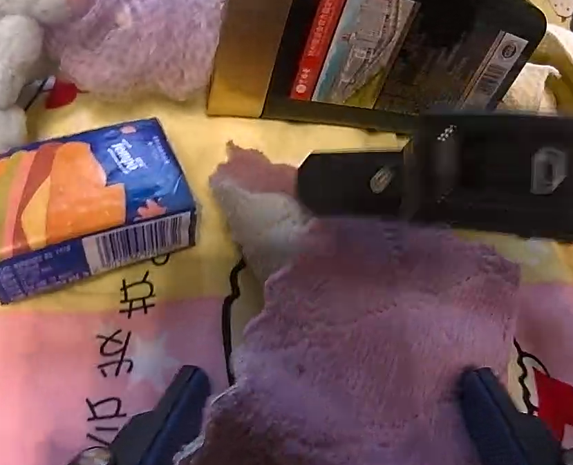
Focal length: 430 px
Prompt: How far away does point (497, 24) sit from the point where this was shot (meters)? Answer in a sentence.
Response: The depth of point (497, 24) is 0.158 meters.

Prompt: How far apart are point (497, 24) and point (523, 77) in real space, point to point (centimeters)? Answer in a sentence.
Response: distance from point (497, 24) to point (523, 77) is roughly 7.5 centimeters

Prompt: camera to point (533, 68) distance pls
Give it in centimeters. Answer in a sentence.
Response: The range from the camera to point (533, 68) is 21.4 centimeters.

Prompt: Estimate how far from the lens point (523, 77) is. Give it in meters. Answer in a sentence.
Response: Measured from the camera, point (523, 77) is 0.215 meters away.

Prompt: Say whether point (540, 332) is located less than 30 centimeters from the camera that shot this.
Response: Yes.

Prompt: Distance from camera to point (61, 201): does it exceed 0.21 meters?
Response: No.

